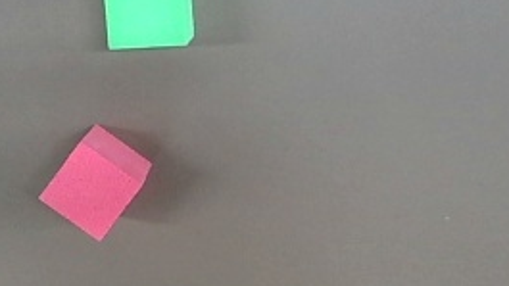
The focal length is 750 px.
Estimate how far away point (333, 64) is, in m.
0.631
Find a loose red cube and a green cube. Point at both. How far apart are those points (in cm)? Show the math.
Loose red cube: at (95, 181), depth ≈ 58.6 cm
Green cube: at (148, 10), depth ≈ 56.6 cm
Gap across the image ≈ 14.0 cm
Depth gap = 58.6 - 56.6 = 2.0 cm
Straight-line distance = sqrt(gap across the image^2 + depth gap^2) = sqrt(14.0^2 + 2.0^2) = 14.1 cm
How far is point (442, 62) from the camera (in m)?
0.630
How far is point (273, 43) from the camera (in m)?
0.628
